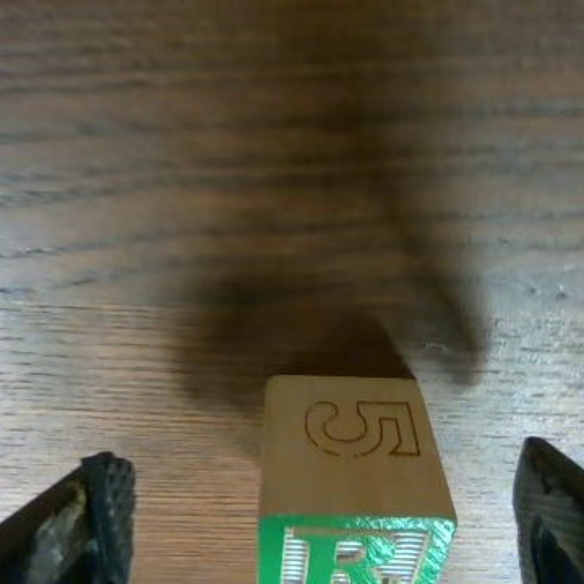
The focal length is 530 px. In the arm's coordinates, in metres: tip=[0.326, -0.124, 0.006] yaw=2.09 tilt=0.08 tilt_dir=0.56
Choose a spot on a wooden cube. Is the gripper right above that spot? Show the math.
Wooden cube: at (357, 518)
Going straight down, the gripper lands at: (300, 479)
Offset right in the image ≈ 0.009 m
Offset up in the image ≈ 0.010 m (measured in the arm's xy plane; from this camera angle, the point appears below the landing spot)
Image right, in the arm's axes = (cos(yaw), sin(yaw)) = (cos(2.09), sin(2.09)) = (-0.496, 0.868)
Image up, in the arm's axes = (-sin(yaw), cos(yaw)) = (-0.868, -0.496)
Move = offset right × image right + offset up × image up = 0.009 × (-0.496, 0.868) + 0.010 × (-0.868, -0.496) = (-0.013, 0.003) m
New position = tip + move = (0.326, -0.124) + (-0.013, 0.003) = (0.313, -0.121) m
Length of the move = √((-0.013)² + 0.003²) = 0.013 m
Lined up (within 0.02 m)? 0.013 < 0.02, so yes
